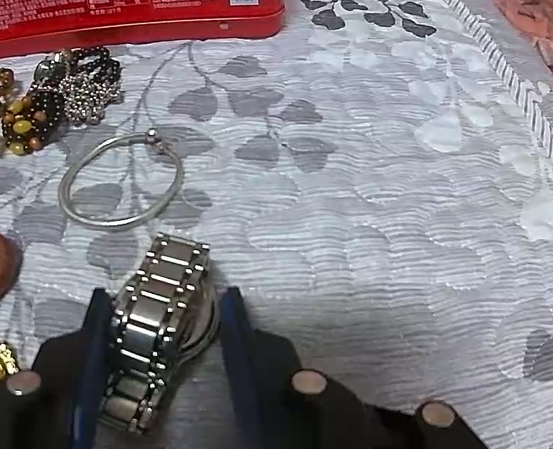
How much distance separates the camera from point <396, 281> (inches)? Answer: About 5.5 in
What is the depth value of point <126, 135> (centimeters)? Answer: About 17.3 cm
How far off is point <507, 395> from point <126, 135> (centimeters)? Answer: About 17.5 cm
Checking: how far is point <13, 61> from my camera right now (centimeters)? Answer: About 20.7 cm
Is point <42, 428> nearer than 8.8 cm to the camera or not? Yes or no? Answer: Yes
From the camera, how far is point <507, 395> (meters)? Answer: About 0.117 m
